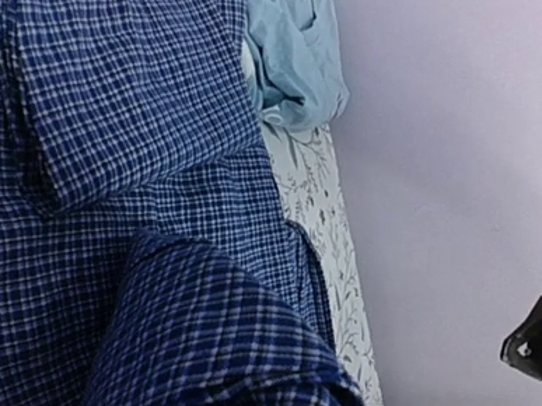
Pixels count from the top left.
Pixel (x=339, y=329) sits 0.506m from the camera.
Relative to the camera, pixel (x=11, y=87) sits at a depth of 0.157m.
The scene depth at pixel (x=150, y=60) is 0.226m.
Looking at pixel (x=17, y=55) and pixel (x=210, y=223), what sits nearer the lens is pixel (x=17, y=55).
The depth of pixel (x=86, y=255) is 0.184m.
Pixel (x=300, y=252) sits 0.346m from the camera.
